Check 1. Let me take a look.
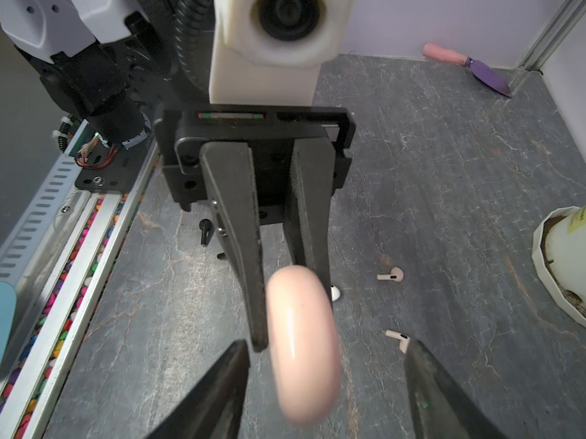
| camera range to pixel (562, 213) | 331 mm |
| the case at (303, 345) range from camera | 84 mm |
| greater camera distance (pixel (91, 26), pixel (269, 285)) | pixel (91, 26) |
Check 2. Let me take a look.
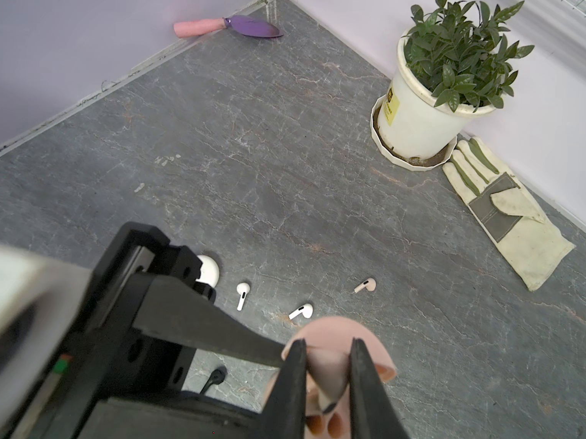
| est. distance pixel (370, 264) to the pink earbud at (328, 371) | 309 mm |
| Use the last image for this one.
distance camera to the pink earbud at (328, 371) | 92 mm |
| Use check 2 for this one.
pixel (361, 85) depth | 497 mm |
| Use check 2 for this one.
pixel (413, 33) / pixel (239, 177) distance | 316 mm |
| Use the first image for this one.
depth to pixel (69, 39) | 278 mm |
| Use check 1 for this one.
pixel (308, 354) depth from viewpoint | 84 mm |
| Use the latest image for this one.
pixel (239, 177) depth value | 422 mm |
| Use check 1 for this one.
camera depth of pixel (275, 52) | 82 mm |
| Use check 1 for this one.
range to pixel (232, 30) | 74 mm |
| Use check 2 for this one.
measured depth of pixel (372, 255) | 387 mm |
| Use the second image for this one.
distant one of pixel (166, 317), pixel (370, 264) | pixel (370, 264) |
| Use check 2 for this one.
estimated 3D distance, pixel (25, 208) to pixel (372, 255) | 483 mm |
